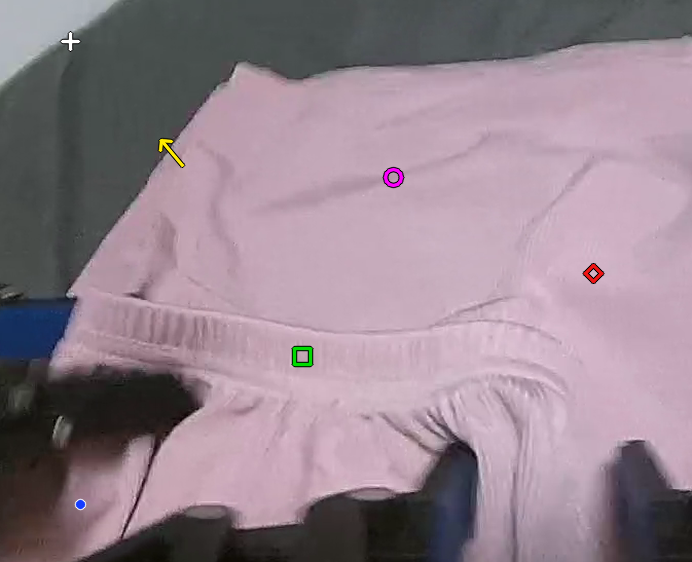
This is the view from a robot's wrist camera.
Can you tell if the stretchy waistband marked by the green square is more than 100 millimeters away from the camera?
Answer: yep
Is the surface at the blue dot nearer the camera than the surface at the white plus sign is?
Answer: yep
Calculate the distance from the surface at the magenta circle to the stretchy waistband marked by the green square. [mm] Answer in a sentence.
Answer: The actual distance between the surface at the magenta circle and the stretchy waistband marked by the green square is close to 111 millimeters.
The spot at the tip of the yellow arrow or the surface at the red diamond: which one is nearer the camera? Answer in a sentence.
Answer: Between the spot at the tip of the yellow arrow and the surface at the red diamond, the one more in the foreground is the surface at the red diamond.
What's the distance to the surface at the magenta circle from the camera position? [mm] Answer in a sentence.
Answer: The surface at the magenta circle is at a depth of 283 millimeters.
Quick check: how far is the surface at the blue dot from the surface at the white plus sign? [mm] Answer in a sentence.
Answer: The segment joining the surface at the blue dot and the surface at the white plus sign has a length of 524 millimeters.
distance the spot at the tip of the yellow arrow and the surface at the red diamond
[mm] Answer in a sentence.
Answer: distance from the spot at the tip of the yellow arrow to the surface at the red diamond is roughly 273 millimeters
